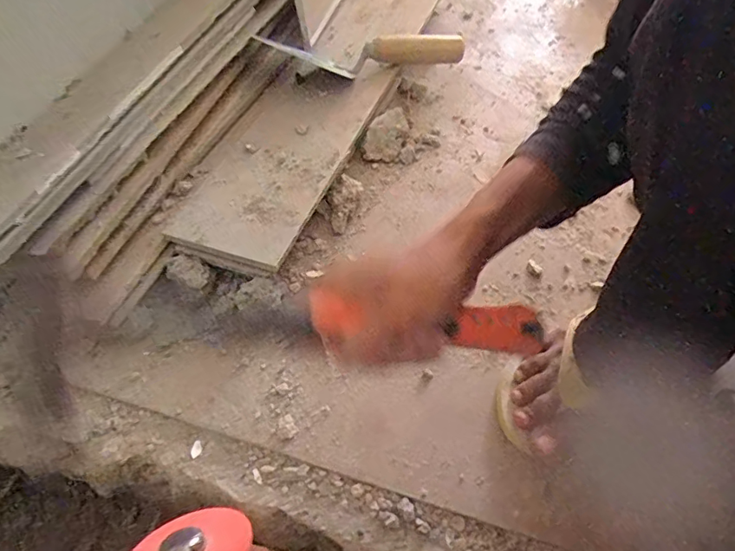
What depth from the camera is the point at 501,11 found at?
33.91 inches

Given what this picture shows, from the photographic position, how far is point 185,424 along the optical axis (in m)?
0.427

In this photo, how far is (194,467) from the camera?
41.0 centimetres

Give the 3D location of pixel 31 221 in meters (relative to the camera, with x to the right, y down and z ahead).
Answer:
(-0.265, -0.043, 0.398)

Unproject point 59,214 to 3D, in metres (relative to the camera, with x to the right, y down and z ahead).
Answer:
(-0.255, -0.051, 0.417)

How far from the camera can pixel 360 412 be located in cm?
43.2

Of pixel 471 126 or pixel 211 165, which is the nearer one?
pixel 211 165

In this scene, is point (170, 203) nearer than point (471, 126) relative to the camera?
Yes

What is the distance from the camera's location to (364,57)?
2.145ft

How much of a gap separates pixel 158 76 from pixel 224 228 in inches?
6.71

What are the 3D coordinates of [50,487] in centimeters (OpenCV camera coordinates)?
(-31.1, 20.8, 49.4)

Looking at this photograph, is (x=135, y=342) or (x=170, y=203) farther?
(x=170, y=203)

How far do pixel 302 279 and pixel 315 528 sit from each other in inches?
9.03

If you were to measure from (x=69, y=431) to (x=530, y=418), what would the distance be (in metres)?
0.380

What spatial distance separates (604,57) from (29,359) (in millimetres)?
530

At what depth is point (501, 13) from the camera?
85.7 cm

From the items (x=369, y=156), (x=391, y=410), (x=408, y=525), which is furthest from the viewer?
(x=369, y=156)

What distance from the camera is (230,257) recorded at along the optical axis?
47.9 centimetres

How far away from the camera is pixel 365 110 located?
1.993ft

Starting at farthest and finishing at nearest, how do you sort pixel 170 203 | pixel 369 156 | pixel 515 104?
pixel 515 104, pixel 369 156, pixel 170 203

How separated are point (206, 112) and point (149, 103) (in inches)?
2.92

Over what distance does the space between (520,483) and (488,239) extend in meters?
0.214

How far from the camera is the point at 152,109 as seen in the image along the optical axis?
1.633ft
